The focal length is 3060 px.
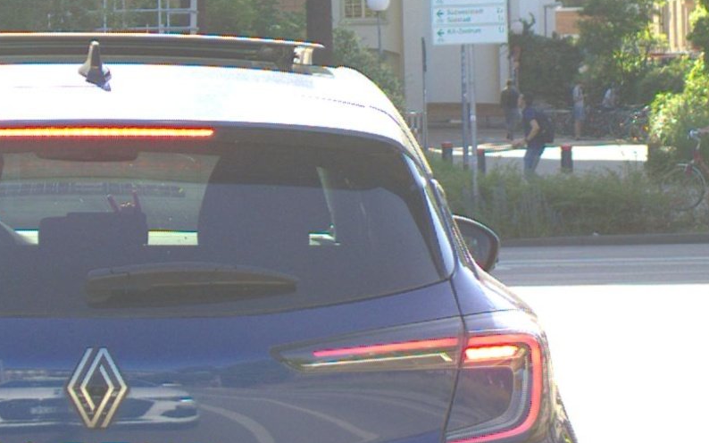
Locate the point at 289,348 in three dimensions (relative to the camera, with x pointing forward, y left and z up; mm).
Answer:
(4976, 106, -205)

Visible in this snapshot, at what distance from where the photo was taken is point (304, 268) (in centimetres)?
493

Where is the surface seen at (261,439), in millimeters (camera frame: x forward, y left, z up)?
(4897, 149, -346)

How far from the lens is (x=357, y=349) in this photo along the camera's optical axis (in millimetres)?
4952

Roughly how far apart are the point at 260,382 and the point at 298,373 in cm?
6

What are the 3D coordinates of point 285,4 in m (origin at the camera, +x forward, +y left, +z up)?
(67.41, 1.53, 4.74)

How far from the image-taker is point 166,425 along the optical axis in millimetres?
4890

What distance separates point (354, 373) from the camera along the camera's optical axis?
5.00 metres

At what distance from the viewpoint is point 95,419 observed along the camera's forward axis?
4.78 metres

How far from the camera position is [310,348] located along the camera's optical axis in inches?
194

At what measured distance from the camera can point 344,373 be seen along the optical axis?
4.96m

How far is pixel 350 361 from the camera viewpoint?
4952mm

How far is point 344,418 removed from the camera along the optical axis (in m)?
4.92
